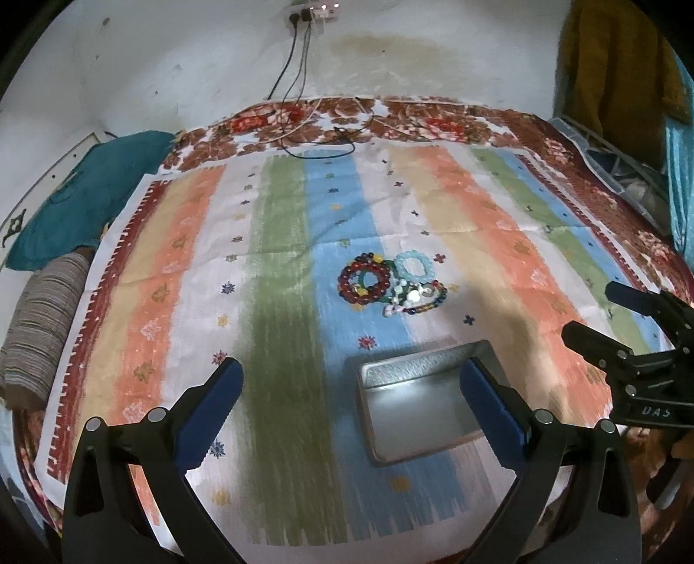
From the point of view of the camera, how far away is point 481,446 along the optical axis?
22.6cm

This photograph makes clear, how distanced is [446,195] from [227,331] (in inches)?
19.57

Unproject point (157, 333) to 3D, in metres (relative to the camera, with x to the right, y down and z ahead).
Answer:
(-0.287, 0.070, 0.315)

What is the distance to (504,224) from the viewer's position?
476mm

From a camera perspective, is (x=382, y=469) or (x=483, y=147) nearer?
(x=382, y=469)

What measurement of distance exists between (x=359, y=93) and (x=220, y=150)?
0.546 metres

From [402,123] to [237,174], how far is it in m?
0.558

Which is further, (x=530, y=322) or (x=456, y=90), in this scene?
(x=456, y=90)

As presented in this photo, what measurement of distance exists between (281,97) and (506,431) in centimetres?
107.2

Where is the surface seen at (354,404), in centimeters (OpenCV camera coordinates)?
(0.3, 12.8, 27.0)

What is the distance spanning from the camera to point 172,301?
35.1 centimetres

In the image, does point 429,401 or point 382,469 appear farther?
point 429,401

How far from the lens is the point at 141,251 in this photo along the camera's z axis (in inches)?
16.93

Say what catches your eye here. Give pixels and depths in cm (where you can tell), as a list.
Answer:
- teal pillow (83, 204)
- floral blanket (412, 117): 77.8 cm
- striped bolster (39, 321)
- striped cloth (278, 260): 40.7 cm

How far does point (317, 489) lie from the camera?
205 mm

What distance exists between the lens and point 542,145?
2.530 feet

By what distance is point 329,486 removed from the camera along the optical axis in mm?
207

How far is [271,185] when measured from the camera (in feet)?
1.807
